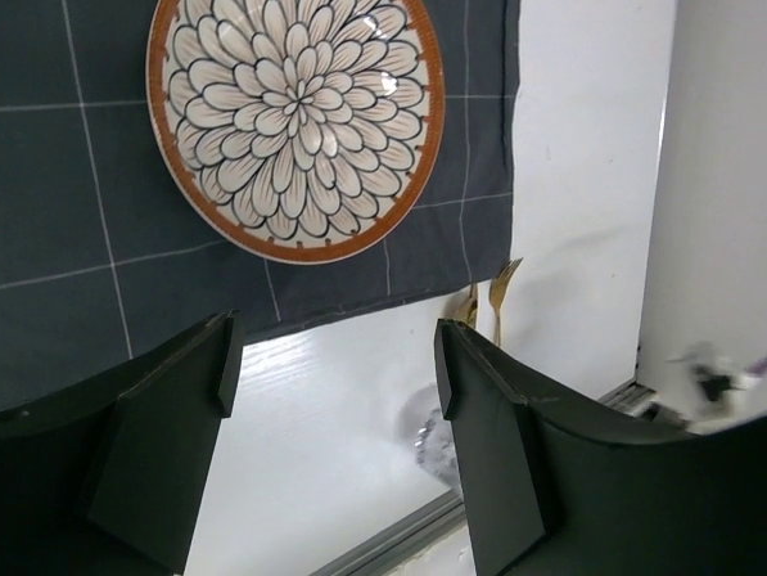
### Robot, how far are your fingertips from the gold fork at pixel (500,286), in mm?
~382 millimetres.

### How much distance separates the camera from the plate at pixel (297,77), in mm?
~326 millimetres.

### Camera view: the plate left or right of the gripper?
Left.

